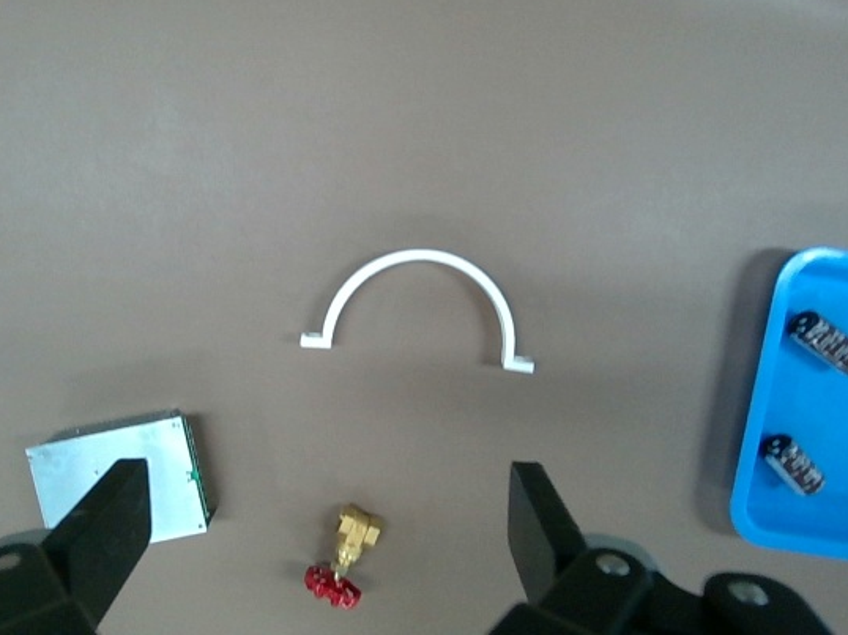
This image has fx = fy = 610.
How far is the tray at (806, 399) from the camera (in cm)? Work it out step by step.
Physical span ≈ 25.7 cm
Edge pixels: (798, 254), (798, 550)
Span in the image = 550 - 254 = 296 px
Distance from the camera = focal length × physical span / span in the image = 610 × 25.7 / 296 = 53.0 cm
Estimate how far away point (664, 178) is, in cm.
53.4
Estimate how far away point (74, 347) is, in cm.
52.6
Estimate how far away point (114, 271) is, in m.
0.52
